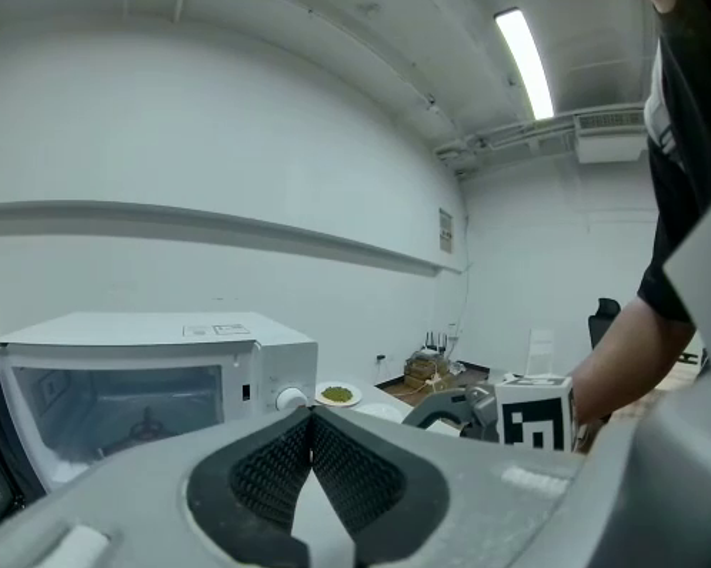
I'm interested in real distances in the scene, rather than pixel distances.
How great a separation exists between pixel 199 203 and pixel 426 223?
227.9 centimetres

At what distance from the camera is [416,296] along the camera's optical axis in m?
2.576

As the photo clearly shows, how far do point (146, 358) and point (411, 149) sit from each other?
2917 mm

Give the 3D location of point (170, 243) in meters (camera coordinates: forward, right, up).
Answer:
(0.966, -1.050, 0.263)

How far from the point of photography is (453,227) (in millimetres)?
3027

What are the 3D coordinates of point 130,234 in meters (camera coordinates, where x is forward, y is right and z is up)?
(0.803, -1.224, 0.314)

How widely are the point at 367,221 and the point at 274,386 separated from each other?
1.733 metres

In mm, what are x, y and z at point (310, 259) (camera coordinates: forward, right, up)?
(1617, -339, 195)

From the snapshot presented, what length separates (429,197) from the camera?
8.438 feet

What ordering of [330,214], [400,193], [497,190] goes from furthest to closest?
[497,190]
[400,193]
[330,214]

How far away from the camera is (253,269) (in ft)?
4.330

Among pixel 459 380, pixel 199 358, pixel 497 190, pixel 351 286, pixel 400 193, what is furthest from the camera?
pixel 497 190

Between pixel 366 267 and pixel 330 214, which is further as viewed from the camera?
pixel 366 267

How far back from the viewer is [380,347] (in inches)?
86.12

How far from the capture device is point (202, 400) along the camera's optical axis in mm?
374

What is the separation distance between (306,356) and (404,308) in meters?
2.264

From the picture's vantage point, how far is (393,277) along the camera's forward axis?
228.7 cm

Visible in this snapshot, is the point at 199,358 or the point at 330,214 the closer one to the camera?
the point at 199,358

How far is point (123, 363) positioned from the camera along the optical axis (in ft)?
0.471

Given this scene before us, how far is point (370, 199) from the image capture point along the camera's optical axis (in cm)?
186.0

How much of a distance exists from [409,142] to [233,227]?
2.231m

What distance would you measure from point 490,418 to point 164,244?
1480mm
